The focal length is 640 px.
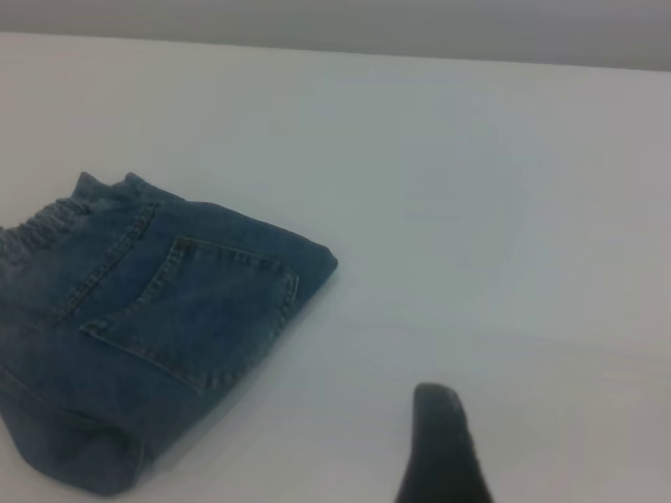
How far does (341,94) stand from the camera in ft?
2.223

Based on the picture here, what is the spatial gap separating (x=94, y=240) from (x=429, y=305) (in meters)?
0.294

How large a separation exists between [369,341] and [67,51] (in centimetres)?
53.2

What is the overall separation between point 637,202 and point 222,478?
0.412m

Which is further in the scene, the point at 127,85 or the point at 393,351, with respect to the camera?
the point at 127,85

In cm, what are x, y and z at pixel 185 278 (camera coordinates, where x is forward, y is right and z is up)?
(53.1, -12.0, -1.7)

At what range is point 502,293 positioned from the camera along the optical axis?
0.508 m

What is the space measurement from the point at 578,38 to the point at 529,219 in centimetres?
28.0

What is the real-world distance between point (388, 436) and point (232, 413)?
112mm

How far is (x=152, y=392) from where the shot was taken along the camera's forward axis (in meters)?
0.462

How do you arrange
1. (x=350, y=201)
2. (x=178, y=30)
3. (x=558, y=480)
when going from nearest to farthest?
(x=558, y=480) → (x=350, y=201) → (x=178, y=30)

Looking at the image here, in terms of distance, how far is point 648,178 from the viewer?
576 millimetres

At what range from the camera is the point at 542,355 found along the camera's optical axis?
1.549 feet

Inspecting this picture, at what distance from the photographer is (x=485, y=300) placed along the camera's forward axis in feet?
1.657

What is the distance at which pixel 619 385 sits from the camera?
0.455 m

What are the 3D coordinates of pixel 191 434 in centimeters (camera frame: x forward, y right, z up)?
(44.9, -9.7, -12.4)

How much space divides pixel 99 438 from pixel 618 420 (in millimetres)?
351

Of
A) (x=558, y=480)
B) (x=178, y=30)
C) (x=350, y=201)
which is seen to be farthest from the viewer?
(x=178, y=30)

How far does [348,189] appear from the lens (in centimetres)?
59.0

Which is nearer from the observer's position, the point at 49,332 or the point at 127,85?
the point at 49,332

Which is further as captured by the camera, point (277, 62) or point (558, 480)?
point (277, 62)

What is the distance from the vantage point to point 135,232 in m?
0.563

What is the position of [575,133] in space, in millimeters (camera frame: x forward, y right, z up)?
(618, 236, 120)
